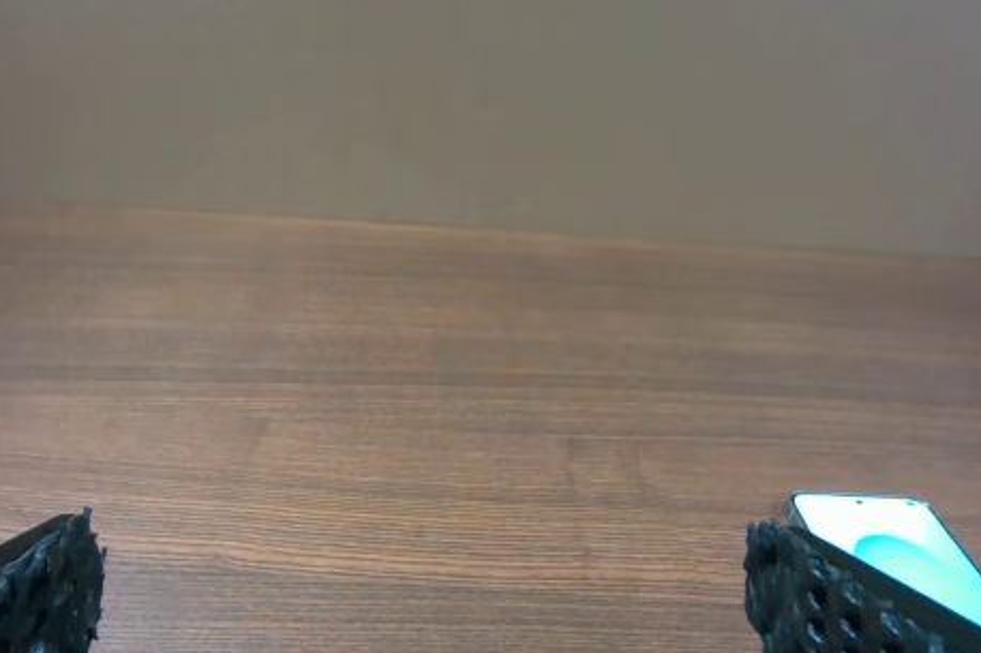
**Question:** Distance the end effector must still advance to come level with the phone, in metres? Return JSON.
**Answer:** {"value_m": 0.178}

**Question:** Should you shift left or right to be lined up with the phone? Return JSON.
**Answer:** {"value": "right"}

